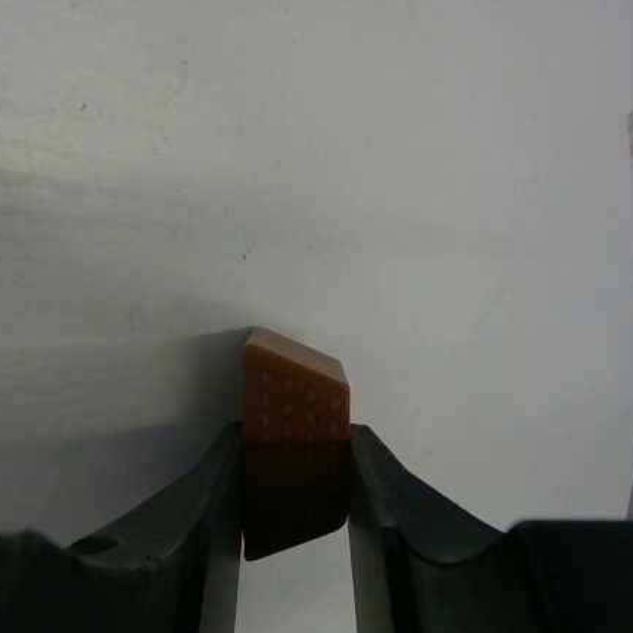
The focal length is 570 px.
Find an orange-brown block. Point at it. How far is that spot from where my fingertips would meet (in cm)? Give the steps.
Where the fingertips would meet: at (298, 424), depth: about 14.9 cm
Orange-brown block: at (297, 393), depth: about 12.9 cm
Forward = object depth - fingertip depth = 12.9 - 14.9 = -2.0 cm
Right of the fingertips: about 0.0 cm
Down from the fingertips: about -0.9 cm
Distance = sqrt(forward^2 + right^2 + down^2) = sqrt((-2.0)^2 + 0.0^2 + (-0.9)^2) = 2.2 cm
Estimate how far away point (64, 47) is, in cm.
10.4
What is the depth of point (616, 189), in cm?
26.3
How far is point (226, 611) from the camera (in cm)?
10.1
